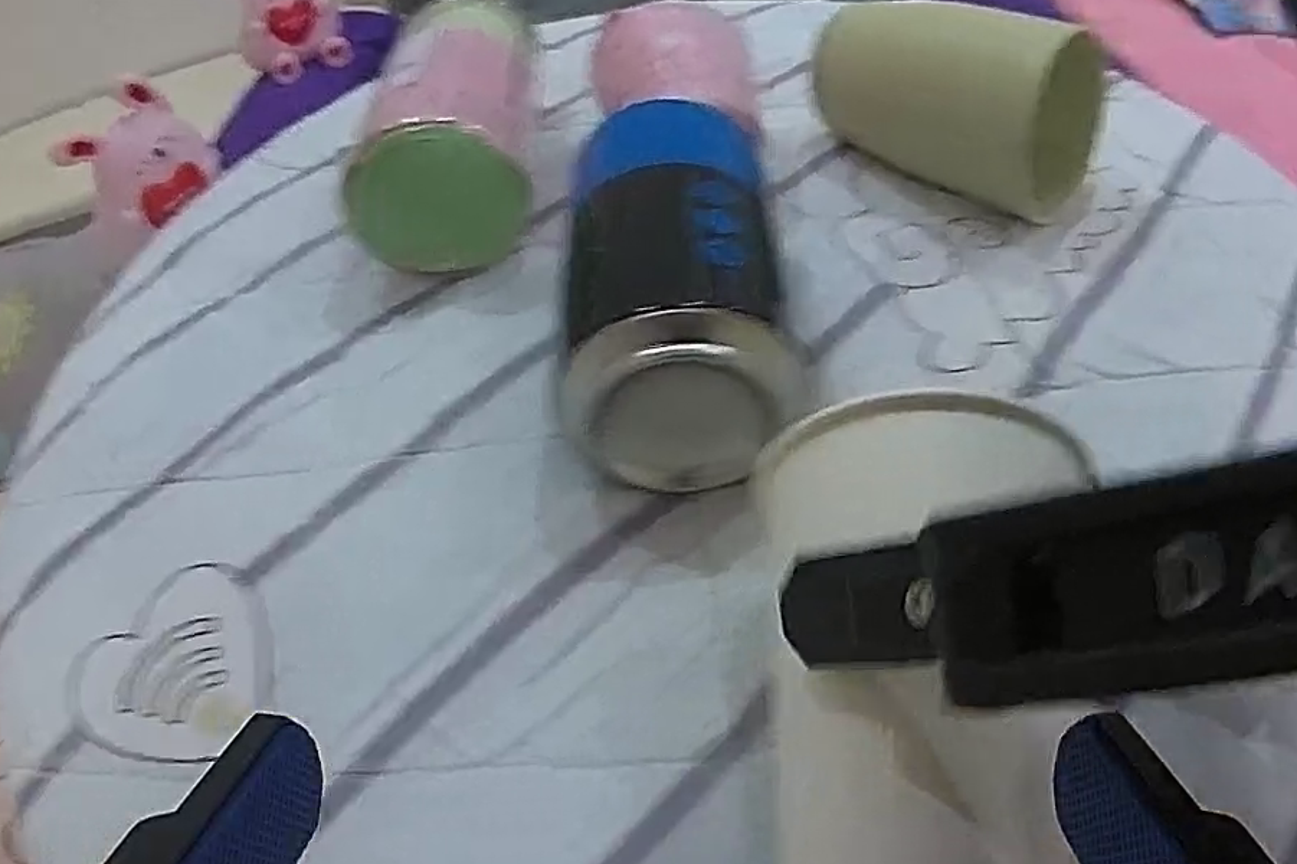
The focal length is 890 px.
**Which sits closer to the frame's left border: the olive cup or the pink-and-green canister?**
the pink-and-green canister

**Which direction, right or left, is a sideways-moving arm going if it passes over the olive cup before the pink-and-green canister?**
left

